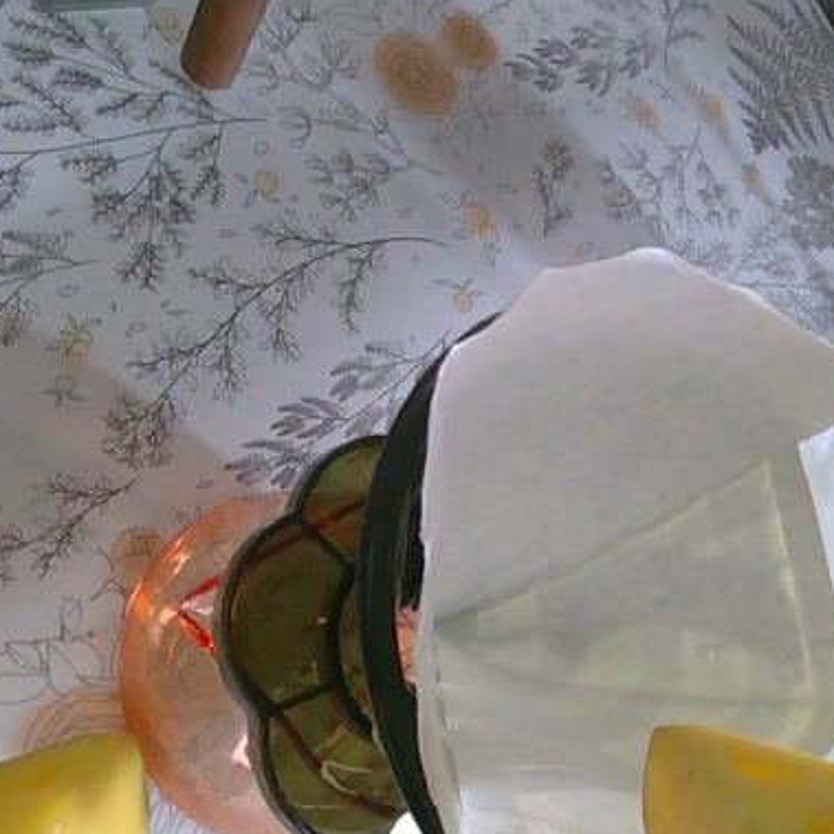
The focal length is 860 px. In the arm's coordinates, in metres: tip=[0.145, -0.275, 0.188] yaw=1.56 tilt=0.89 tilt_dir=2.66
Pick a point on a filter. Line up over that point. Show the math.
Filter: at (659, 564)
Spot straight below the gripper: (90, 749)
Gap right in the picture ≈ 0.080 m
Gap up in the picture ≈ 0.035 m
Picture right, in the arm's axes = (cos(yaw), sin(yaw)) = (cos(1.56), sin(1.56)) = (0.011, 1.000)
Picture up, in the arm's axes = (-sin(yaw), cos(yaw)) = (-1.000, 0.011)
Move = gap right · picture right + gap up · picture up = 0.080 · (0.011, 1.000) + 0.035 · (-1.000, 0.011) = (-0.034, 0.080) m
Goal = tip + move = (0.145, -0.275) + (-0.034, 0.080) = (0.111, -0.195) m
Length of the move = √((-0.034)² + 0.080²) = 0.087 m
Already lined up (within 0.02 m)? 0.087 ≥ 0.02, so no
